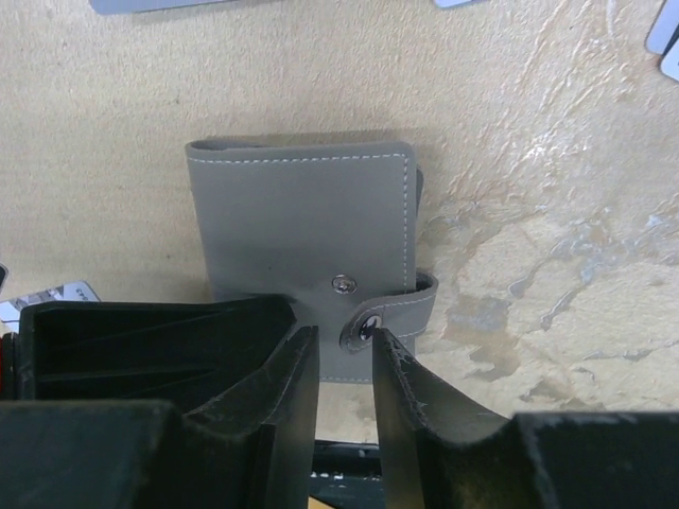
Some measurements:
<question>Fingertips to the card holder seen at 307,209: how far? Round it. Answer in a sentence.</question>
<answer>Distance from the claw tips to the card holder seen at 307,209 is estimated at 2 inches.</answer>
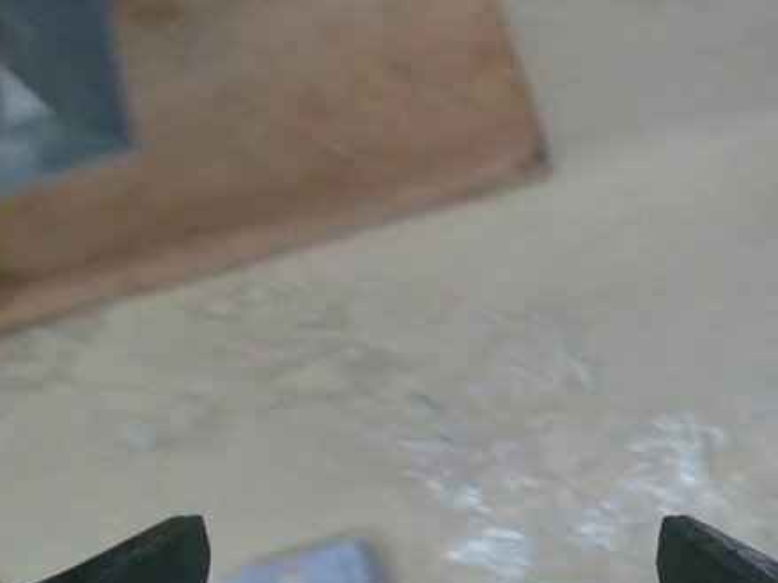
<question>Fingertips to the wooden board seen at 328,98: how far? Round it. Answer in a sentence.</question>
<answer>Distance from the claw tips to the wooden board is estimated at 10 inches.</answer>
